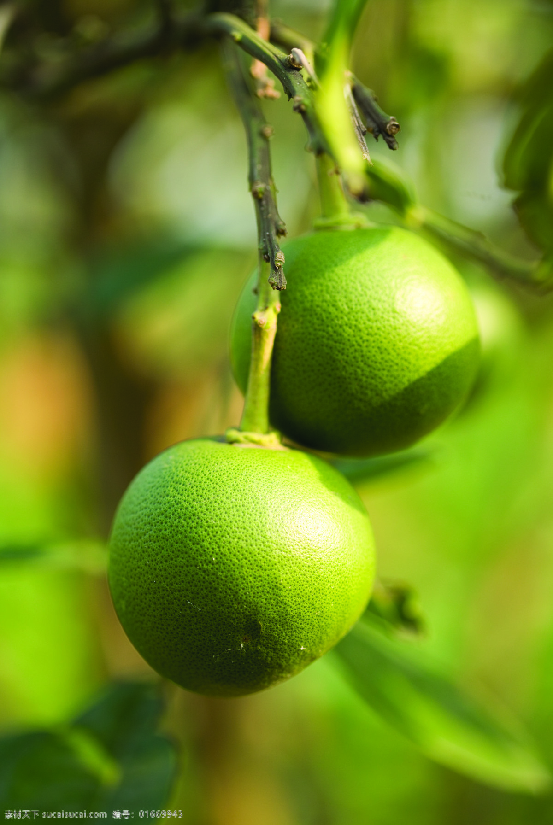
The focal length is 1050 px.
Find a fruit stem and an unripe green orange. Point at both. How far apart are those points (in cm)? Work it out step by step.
Fruit stem: at (265, 251), depth ~ 26.5 cm
Unripe green orange: at (238, 563), depth ~ 26.5 cm
Offset in the image plane ~ 7.9 cm
Depth offset = 26.5 - 26.5 = 0.0 cm
Distance = sqrt(offset in the image plane**2 + depth offset**2) = sqrt(7.9**2 + 0.0**2) = 7.9 cm
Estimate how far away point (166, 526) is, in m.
0.273
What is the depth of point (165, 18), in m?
0.351
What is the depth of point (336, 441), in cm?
30.1
